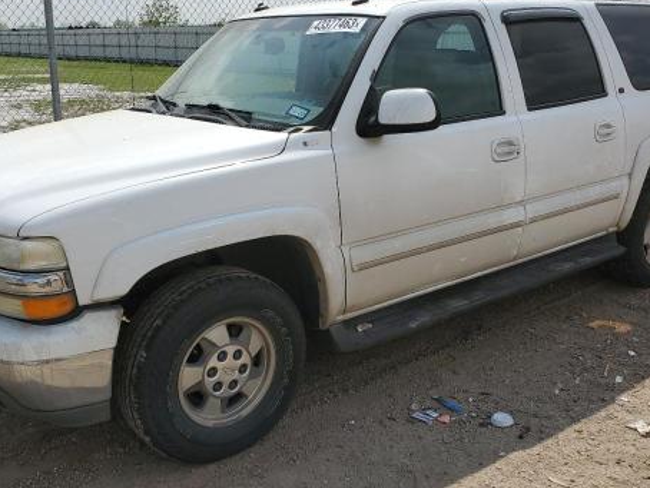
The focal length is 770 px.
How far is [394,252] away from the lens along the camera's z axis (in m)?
3.71

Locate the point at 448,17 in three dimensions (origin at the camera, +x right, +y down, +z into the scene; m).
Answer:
(0.65, -1.19, 4.01)

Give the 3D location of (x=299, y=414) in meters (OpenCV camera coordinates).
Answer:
(-0.12, 0.83, 3.81)

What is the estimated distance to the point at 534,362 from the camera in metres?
4.38

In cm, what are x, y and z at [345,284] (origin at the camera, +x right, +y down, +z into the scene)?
(10, 18, 357)

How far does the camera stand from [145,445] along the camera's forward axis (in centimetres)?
339

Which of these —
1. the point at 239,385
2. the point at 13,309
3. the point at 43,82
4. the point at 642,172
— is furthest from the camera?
the point at 43,82

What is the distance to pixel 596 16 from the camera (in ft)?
15.9

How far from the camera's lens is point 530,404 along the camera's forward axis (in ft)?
12.9

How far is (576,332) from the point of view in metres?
4.79

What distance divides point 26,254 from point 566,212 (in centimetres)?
308

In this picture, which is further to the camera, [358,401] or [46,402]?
[358,401]

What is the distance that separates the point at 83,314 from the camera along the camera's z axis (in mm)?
2854

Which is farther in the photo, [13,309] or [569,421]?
[569,421]

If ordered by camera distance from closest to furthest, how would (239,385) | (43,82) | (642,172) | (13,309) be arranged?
(13,309), (239,385), (642,172), (43,82)

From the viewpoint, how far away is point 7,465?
3.38 metres

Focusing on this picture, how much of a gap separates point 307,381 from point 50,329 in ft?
5.49

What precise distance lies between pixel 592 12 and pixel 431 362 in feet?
8.00

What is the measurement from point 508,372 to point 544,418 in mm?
499

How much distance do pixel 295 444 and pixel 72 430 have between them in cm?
106

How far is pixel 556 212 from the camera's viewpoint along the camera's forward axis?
4482 millimetres

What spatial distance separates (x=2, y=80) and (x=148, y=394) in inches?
878

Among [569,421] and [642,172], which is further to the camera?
[642,172]
